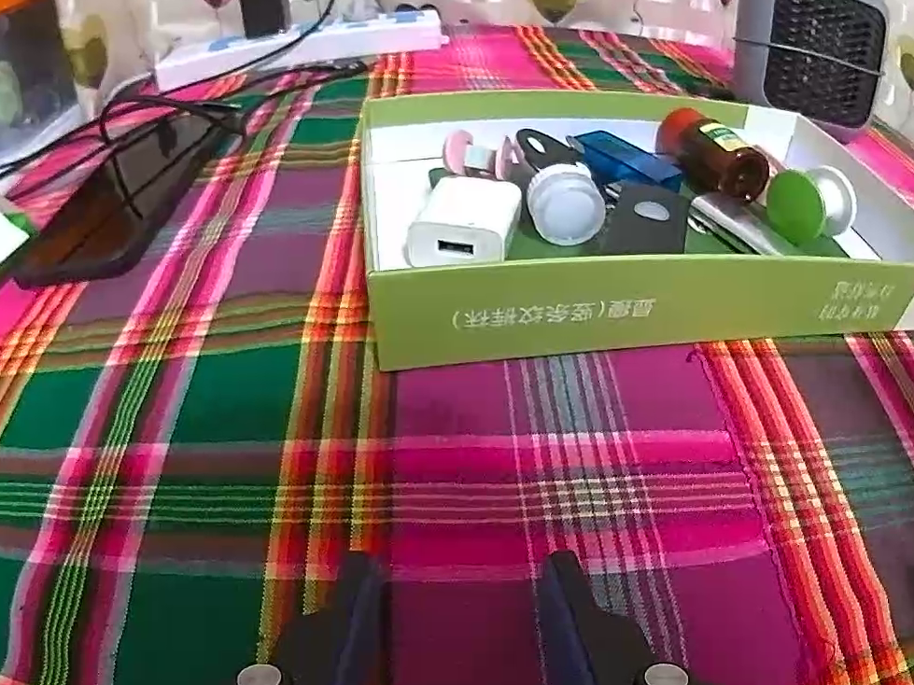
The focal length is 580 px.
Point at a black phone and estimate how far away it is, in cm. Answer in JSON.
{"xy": [121, 208], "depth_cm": 23.2}
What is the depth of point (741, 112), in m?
0.25
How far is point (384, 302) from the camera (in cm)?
14.4
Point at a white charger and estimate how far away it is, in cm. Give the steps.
Position in the image: (464, 224)
Edge pixels: (411, 222), (517, 222)
Size in pixels = 517 - 411 = 106 px
Actual size ≈ 3.5 cm
Depth = focal length · actual size / size in pixels = 580 · 3.5 / 106 = 19.2 cm
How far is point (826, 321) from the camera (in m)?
0.17
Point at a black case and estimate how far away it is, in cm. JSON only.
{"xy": [646, 222], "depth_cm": 17.9}
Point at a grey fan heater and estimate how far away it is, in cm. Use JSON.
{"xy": [812, 40], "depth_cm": 26.2}
